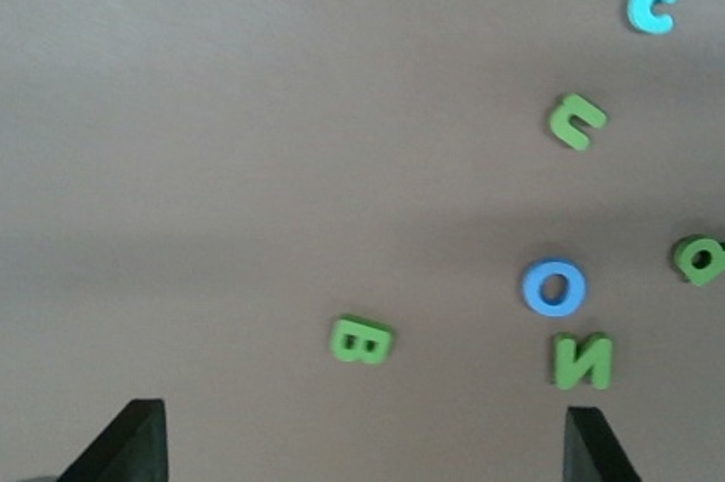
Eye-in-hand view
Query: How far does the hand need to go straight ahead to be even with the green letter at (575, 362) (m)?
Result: About 0.213 meters, forward only.
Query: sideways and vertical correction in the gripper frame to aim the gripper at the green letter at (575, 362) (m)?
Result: Move 0.104 meters right and 0.058 meters down.
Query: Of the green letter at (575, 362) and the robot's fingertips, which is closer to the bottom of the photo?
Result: The robot's fingertips are closer to the bottom edge than the green letter at (575, 362).
